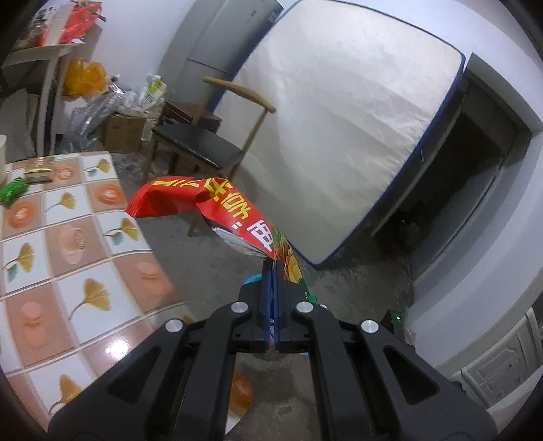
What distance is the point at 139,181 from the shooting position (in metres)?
1.071

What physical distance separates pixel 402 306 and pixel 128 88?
3.124 metres

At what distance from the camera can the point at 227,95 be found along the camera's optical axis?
151.9cm

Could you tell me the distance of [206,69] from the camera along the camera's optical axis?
1.341 metres

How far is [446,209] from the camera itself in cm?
255.9

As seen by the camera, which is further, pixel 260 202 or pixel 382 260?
pixel 382 260

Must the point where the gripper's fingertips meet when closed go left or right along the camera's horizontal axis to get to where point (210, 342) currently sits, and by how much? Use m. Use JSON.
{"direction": "left", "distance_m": 0.020}

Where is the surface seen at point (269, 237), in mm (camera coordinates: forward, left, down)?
(127, 2, 13)

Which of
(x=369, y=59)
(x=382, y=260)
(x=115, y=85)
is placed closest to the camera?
(x=369, y=59)

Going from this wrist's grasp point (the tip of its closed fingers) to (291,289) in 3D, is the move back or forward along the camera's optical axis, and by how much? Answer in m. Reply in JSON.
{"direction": "back", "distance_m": 0.035}

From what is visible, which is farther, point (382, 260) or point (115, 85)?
point (382, 260)

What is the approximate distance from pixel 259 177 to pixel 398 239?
2.855 m

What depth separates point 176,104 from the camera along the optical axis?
110.4 cm

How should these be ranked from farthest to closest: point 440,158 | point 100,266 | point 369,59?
point 440,158
point 369,59
point 100,266

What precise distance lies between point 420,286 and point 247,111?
241.0cm

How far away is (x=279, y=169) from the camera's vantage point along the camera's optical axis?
52.44 inches

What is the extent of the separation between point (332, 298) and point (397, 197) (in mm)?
1533

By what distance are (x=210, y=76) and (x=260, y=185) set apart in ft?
3.502

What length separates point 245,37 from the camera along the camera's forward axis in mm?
1295

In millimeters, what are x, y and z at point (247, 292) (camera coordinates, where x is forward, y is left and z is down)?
(94, 12, 36)

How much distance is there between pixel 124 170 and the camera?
1.055 metres

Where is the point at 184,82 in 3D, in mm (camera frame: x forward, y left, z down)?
(1316, 707, -1070)

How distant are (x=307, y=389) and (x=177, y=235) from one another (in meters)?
0.917

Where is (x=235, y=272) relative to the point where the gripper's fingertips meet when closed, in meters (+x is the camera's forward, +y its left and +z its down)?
(0.832, 0.179, 0.237)

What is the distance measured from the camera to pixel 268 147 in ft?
4.452

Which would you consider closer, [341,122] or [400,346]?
[400,346]

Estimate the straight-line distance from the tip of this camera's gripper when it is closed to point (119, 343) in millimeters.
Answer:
199
